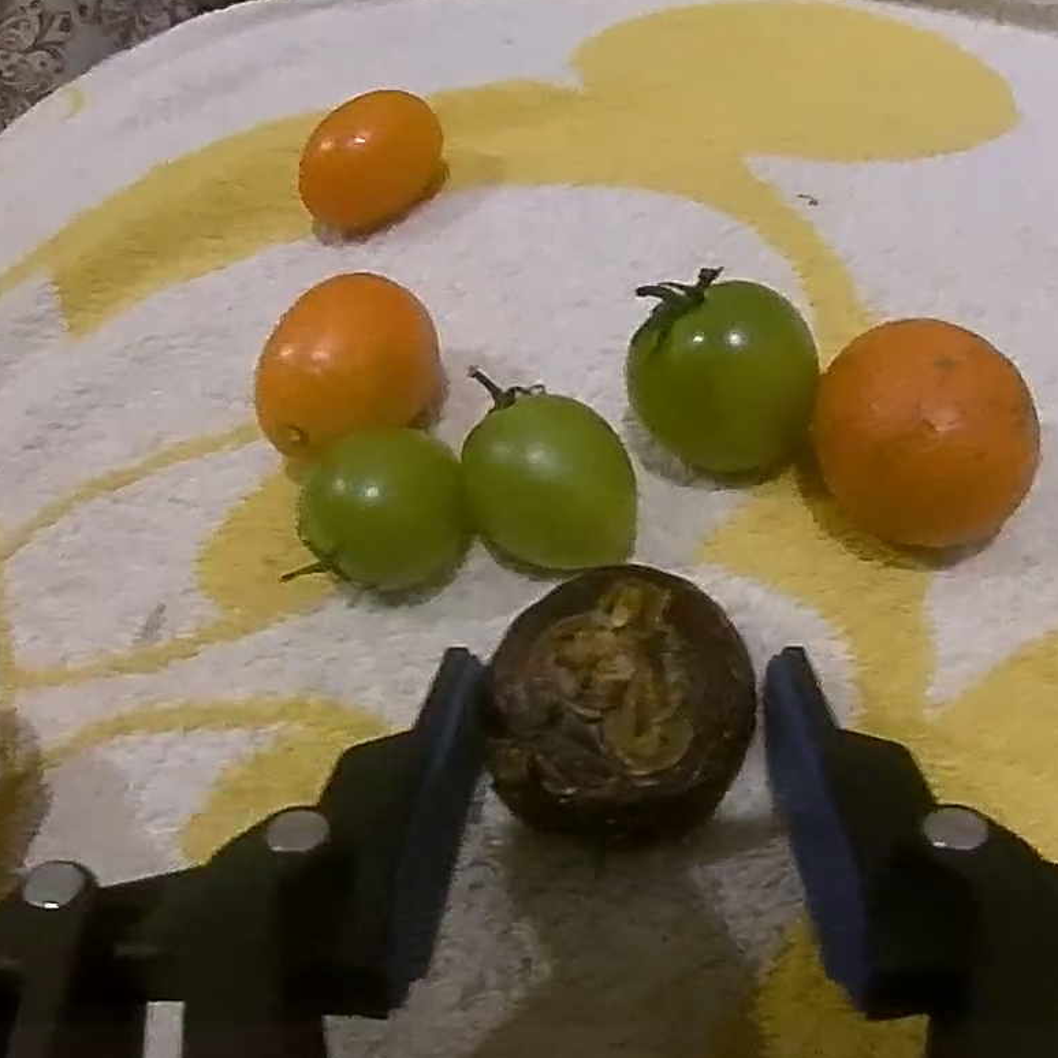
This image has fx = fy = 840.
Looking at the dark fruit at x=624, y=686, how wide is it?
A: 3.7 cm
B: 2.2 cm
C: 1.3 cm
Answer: A
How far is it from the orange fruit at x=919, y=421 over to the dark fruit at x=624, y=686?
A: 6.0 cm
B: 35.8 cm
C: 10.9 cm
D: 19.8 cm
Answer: A
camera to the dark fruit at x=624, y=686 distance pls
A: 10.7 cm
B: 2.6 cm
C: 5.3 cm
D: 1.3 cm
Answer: A
